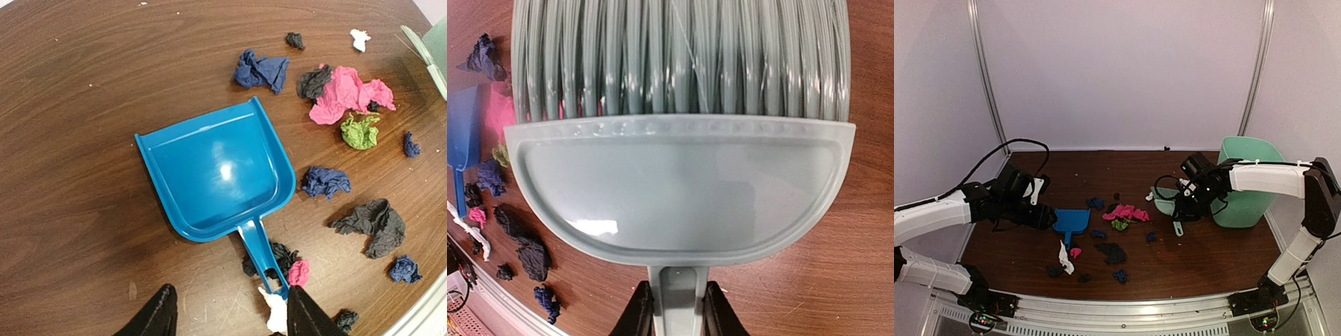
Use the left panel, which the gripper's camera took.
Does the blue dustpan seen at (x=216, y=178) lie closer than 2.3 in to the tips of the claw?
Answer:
No.
